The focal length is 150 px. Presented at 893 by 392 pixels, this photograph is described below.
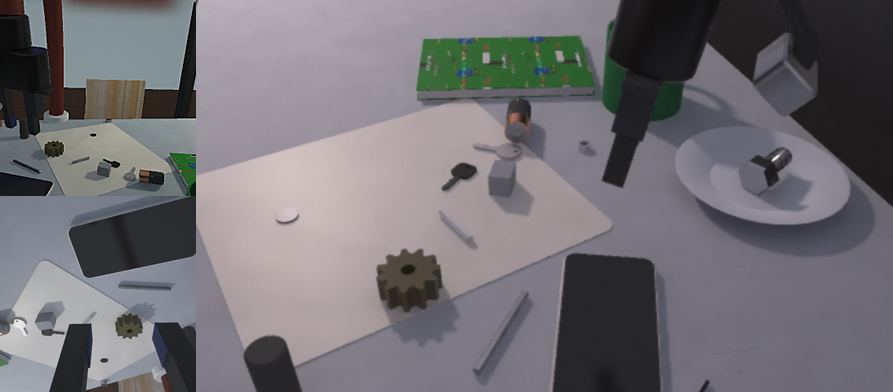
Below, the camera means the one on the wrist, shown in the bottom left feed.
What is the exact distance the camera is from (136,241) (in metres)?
0.19

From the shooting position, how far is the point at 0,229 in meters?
0.19

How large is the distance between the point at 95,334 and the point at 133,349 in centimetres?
10.6

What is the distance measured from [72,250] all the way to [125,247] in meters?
0.07

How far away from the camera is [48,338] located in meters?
0.33

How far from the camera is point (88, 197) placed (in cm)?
16.5

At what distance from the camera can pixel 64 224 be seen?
0.18 meters

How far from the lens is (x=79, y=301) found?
261 millimetres

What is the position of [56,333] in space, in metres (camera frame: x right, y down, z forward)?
(-0.085, 0.081, 0.314)

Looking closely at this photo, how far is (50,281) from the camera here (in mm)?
235

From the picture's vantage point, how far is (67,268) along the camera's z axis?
0.726 feet

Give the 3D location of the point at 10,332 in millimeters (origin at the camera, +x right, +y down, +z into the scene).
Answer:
(-178, 79, 316)

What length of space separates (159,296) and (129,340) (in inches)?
5.17

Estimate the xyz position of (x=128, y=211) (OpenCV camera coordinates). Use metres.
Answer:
(0.034, -0.090, 0.167)

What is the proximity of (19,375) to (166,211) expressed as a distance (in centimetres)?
52.5

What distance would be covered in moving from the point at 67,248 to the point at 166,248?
0.423ft

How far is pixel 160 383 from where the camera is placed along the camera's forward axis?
76.06 inches
